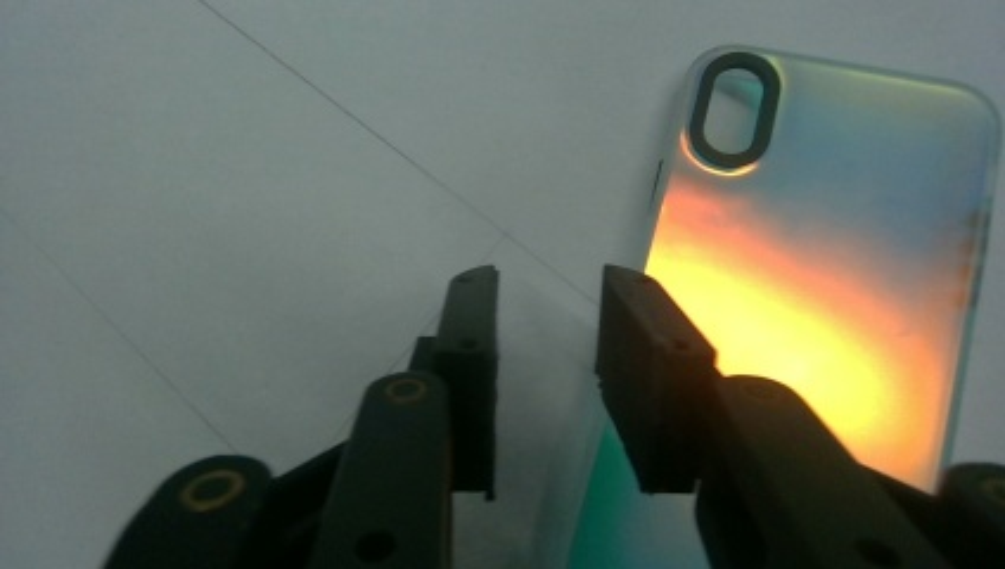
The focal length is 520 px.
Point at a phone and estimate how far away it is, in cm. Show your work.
Location: (821, 197)
Edges: (652, 233), (974, 293)
Size in the image = √((974 - 652)² + (293 - 233)²) = 328 px
Physical size ≈ 7.8 cm
Depth = focal length · physical size / size in the image = 520 · 7.8 / 328 = 12.4 cm
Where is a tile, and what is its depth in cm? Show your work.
Location: (252, 235)
Edges: (106, 314), (298, 79)
Size in the image = √((298 - 106)² + (314 - 79)²) = 303 px
Physical size ≈ 9.0 cm
Depth = focal length · physical size / size in the image = 520 · 9.0 / 303 = 15.4 cm
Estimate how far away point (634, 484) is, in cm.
12.5
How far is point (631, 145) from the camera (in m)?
0.142
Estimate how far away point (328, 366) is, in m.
0.141
